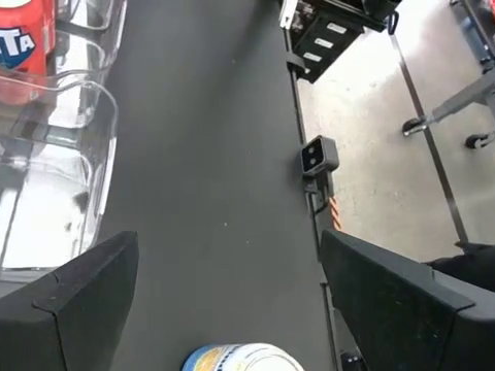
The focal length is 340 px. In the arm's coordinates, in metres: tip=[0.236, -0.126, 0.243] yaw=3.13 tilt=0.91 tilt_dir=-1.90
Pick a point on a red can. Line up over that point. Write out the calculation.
Red can: at (4, 22)
Going straight down, the gripper lands at: (110, 327)
Offset right in the image ≈ -0.137 m
Offset up in the image ≈ 0.224 m
Image right, in the arm's axes = (cos(yaw), sin(yaw)) = (cos(3.13), sin(3.13)) = (-1.000, 0.012)
Image up, in the arm's axes = (-sin(yaw), cos(yaw)) = (-0.012, -1.000)
Move = offset right * image right + offset up * image up = -0.137 * (-1.000, 0.012) + 0.224 * (-0.012, -1.000) = (0.134, -0.226) m
Target = tip + move = (0.236, -0.126) + (0.134, -0.226) = (0.370, -0.352) m
Distance to move = sqrt(0.134^2 + (-0.226)^2) = 0.263 m
Lined up before moving (within 0.02 m)? 0.263 >= 0.02, so no
